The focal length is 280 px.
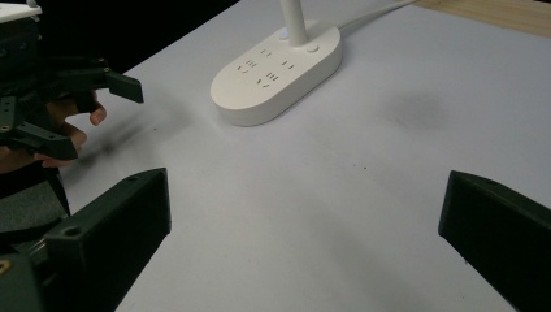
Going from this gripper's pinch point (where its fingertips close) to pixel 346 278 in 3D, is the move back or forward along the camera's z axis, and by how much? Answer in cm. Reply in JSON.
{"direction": "forward", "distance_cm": 9.8}

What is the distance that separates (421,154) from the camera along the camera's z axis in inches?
9.91

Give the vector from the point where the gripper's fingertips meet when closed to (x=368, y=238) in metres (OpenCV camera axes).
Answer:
(0.065, 0.056, 0.111)

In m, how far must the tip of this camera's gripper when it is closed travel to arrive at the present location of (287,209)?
0.149

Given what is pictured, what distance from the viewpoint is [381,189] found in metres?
0.243

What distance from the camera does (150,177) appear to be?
0.084m

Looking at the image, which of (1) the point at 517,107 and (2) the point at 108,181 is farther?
(2) the point at 108,181

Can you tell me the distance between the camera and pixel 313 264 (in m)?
0.223

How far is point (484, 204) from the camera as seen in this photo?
2.93 inches

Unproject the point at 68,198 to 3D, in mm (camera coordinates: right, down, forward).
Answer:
(-254, 51, 345)

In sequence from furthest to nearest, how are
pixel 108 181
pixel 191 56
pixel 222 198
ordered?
1. pixel 191 56
2. pixel 108 181
3. pixel 222 198

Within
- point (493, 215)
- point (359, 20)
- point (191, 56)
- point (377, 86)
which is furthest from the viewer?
point (191, 56)

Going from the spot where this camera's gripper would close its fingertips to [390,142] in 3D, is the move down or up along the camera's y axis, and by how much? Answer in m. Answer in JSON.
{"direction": "up", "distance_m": 0.022}

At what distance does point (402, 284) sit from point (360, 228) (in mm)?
49

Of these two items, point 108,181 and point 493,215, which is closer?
point 493,215

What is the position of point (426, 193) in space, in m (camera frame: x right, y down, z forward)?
(0.125, 0.030, 0.231)

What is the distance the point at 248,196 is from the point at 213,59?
0.854ft

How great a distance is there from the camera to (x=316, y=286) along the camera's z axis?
0.213 m

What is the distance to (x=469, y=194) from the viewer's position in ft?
0.258

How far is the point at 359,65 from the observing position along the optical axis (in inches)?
13.46

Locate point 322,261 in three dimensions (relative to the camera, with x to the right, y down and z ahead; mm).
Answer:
(38, 83, 222)

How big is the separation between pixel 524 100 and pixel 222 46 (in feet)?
1.278

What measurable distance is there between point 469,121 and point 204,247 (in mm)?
269

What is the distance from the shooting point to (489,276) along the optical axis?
75mm

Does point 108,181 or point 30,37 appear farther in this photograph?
point 108,181

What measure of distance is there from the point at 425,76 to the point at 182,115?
0.979ft

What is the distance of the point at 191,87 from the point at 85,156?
0.174 m
